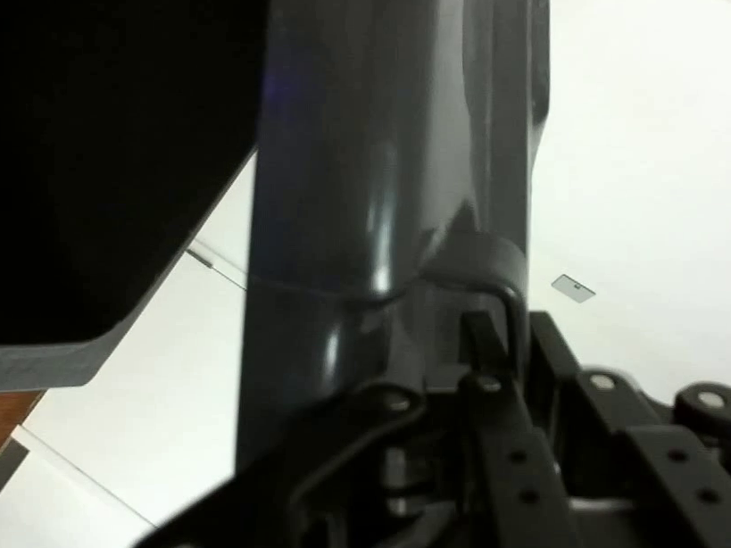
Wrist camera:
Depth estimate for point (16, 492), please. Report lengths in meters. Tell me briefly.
Estimated at 2.3 meters.
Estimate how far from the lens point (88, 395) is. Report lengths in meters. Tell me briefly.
The depth is 2.4 meters.
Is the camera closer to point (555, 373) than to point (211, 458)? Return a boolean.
true
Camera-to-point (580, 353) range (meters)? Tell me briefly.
Roughly 2.2 meters.
